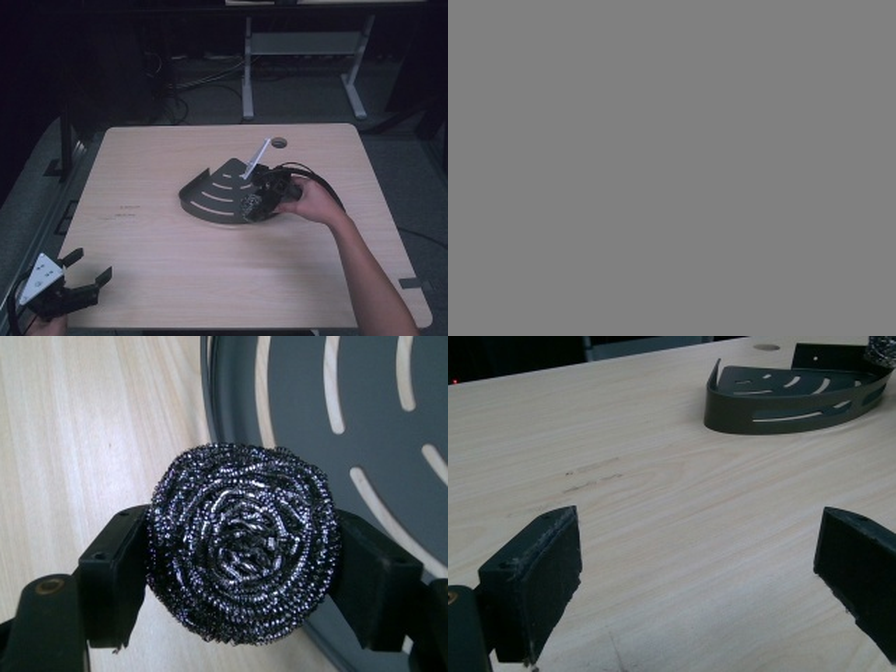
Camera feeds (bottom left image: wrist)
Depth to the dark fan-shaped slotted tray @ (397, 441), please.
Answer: about 17.5 centimetres
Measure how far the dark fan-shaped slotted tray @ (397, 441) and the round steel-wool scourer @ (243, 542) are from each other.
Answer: about 15.0 centimetres
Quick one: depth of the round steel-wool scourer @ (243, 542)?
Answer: about 6.5 centimetres
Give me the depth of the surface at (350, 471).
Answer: about 17.5 centimetres
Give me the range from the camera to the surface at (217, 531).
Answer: about 6.6 centimetres
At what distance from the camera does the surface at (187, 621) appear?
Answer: about 7.0 centimetres
